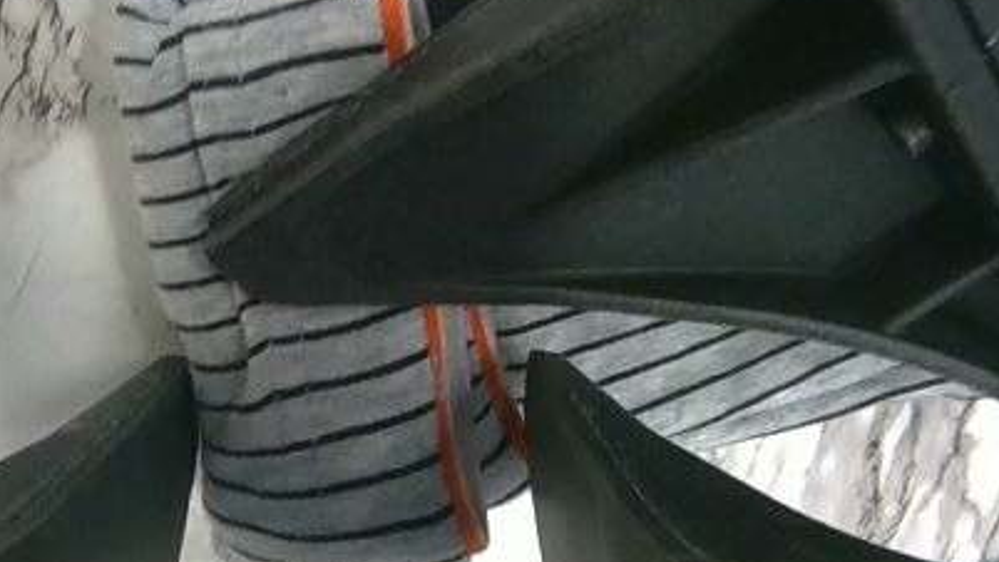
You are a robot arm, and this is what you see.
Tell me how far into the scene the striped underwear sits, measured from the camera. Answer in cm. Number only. 12.9
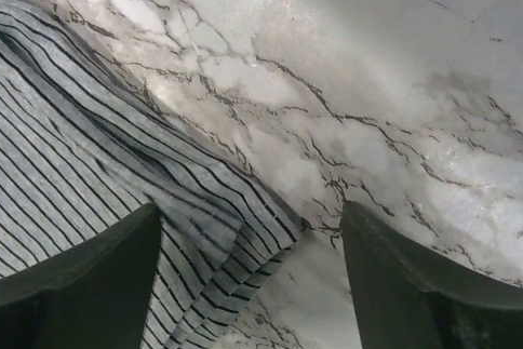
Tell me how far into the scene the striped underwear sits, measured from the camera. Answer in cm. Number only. 16.6
